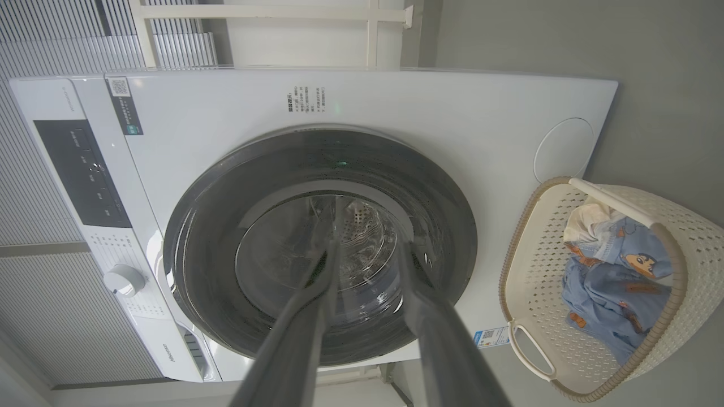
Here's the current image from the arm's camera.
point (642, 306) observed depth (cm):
32.9
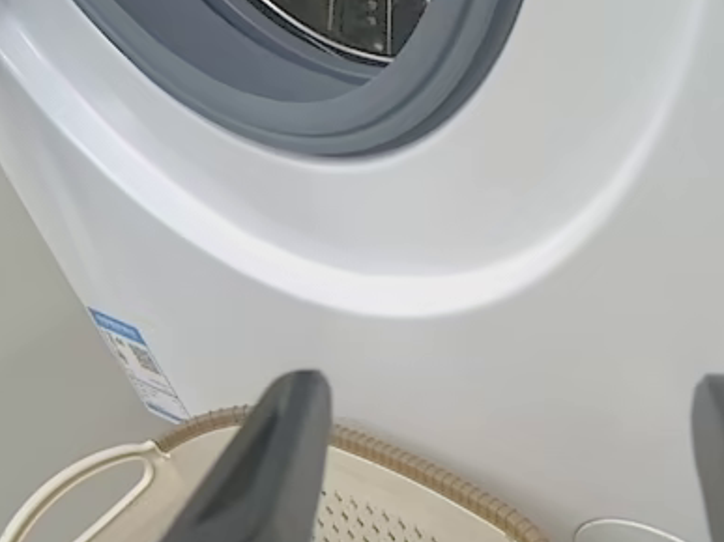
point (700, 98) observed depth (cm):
25.0
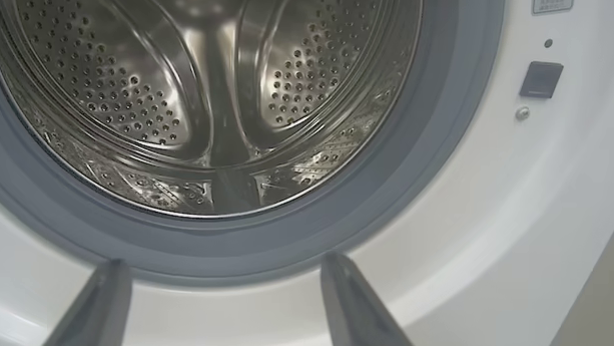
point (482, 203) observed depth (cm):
35.0
